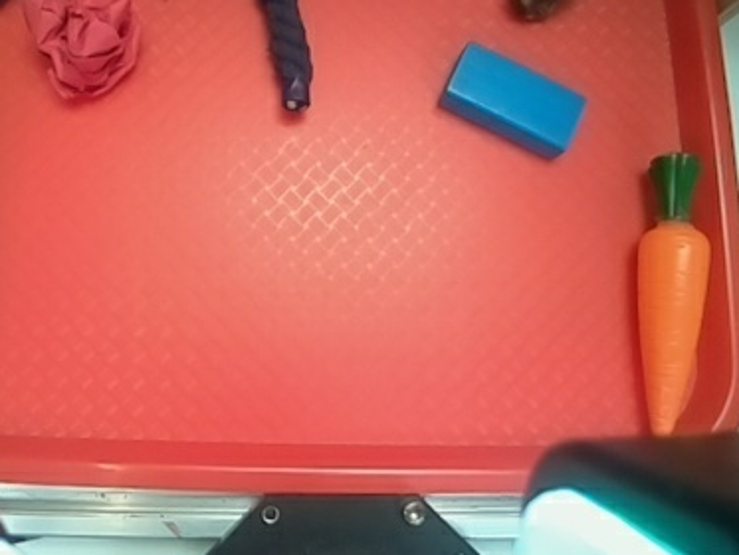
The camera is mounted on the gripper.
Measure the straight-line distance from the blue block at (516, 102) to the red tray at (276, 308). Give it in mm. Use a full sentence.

A string stretched from the blue block at (516, 102) to the red tray at (276, 308) would measure 146 millimetres.

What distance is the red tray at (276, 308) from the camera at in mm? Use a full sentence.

From where the picture was taken, the red tray at (276, 308) is about 297 millimetres away.

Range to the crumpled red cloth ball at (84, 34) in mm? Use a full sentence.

The camera sees the crumpled red cloth ball at (84, 34) at a depth of 277 millimetres.

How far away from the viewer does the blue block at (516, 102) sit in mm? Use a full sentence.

The blue block at (516, 102) has a depth from the camera of 311 millimetres.

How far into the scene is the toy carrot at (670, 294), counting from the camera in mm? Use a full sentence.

The z-distance from the camera to the toy carrot at (670, 294) is 304 millimetres.

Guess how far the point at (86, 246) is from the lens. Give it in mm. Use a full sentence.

The camera is separated from the point at (86, 246) by 289 millimetres.

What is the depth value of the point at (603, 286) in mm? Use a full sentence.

The distance from the camera to the point at (603, 286) comes out to 319 millimetres.

